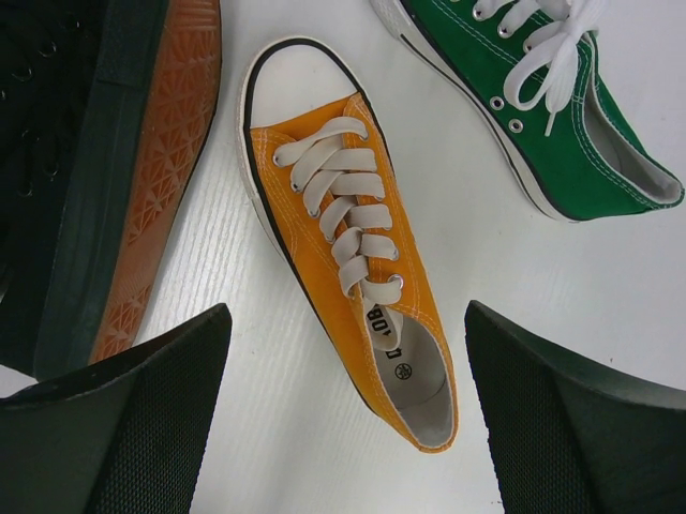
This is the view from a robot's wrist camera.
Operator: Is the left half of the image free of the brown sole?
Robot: no
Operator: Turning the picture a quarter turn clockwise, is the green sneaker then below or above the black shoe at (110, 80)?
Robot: below
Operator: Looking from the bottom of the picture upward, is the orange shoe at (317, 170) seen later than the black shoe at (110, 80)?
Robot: no
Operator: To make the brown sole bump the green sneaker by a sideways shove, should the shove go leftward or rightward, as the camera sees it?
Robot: rightward
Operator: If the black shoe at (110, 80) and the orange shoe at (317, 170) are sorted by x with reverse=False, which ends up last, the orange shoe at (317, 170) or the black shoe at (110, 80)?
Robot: the orange shoe
